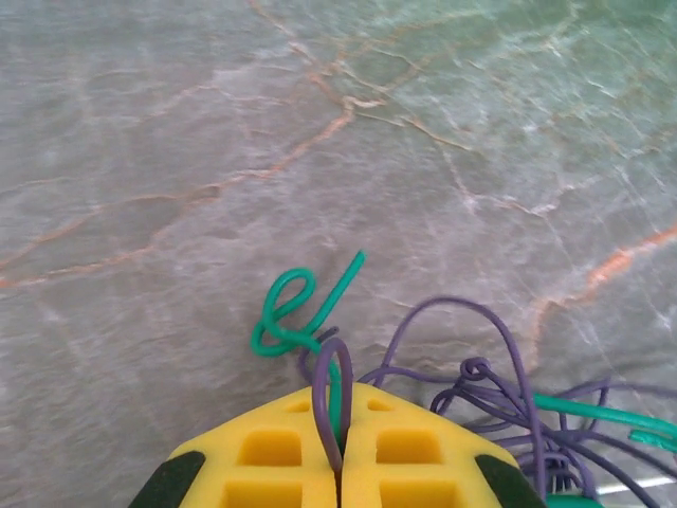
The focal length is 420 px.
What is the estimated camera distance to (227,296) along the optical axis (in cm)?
12.5

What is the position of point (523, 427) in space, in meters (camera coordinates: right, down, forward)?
(0.058, 0.052, 0.126)

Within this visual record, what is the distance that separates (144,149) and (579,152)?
0.500 feet

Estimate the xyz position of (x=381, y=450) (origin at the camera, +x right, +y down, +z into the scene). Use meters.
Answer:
(0.008, 0.034, 0.071)

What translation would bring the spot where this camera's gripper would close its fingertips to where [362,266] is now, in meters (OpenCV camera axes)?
(0.008, -0.031, 0.039)

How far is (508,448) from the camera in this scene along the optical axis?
126 millimetres

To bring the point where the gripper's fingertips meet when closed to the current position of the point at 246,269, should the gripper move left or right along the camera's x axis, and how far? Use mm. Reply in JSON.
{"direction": "left", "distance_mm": 28}

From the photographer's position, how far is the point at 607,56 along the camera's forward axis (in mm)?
164

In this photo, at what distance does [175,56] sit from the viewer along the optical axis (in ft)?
0.457

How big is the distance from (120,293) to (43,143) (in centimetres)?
5.4

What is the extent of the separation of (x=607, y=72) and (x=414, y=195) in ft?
0.324

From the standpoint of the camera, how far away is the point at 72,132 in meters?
0.129

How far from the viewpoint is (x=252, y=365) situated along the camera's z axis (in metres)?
0.121

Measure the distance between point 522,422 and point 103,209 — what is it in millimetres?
143

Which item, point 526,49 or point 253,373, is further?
point 526,49

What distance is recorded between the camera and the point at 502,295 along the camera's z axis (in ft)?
0.447

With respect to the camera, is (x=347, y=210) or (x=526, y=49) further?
(x=526, y=49)

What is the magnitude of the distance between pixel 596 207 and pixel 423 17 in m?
0.095

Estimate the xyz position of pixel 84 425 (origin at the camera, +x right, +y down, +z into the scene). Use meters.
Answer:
(-0.068, 0.046, 0.112)

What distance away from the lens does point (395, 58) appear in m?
0.151

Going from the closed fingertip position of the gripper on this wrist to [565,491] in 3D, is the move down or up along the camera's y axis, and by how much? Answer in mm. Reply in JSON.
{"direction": "down", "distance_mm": 36}

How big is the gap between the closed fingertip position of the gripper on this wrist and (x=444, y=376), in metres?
0.048

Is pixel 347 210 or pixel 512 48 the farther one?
pixel 512 48

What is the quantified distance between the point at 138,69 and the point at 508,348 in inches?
5.97

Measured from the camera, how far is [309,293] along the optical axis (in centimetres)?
12.7
